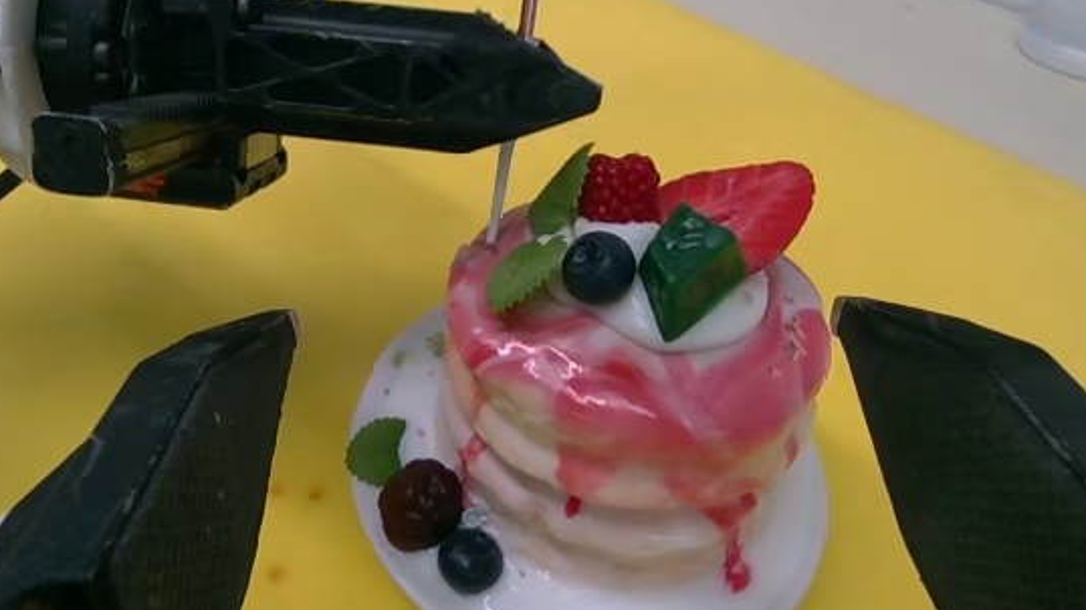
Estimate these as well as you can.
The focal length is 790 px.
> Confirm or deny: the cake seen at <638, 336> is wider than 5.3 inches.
No
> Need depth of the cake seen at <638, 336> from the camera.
The cake seen at <638, 336> has a depth from the camera of 15.2 centimeters.
